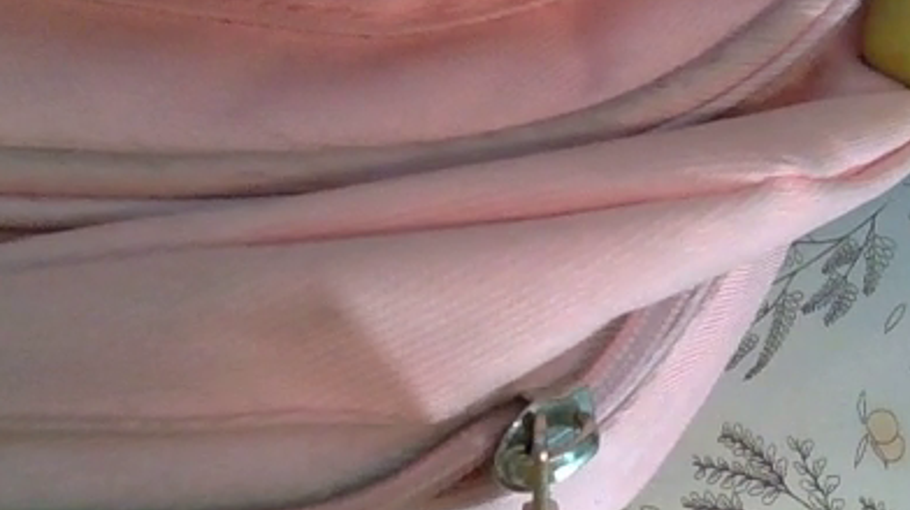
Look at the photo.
<question>What is the maximum extent of the metal slider in centimeters? Leave out the unit.</question>
<answer>1.5</answer>
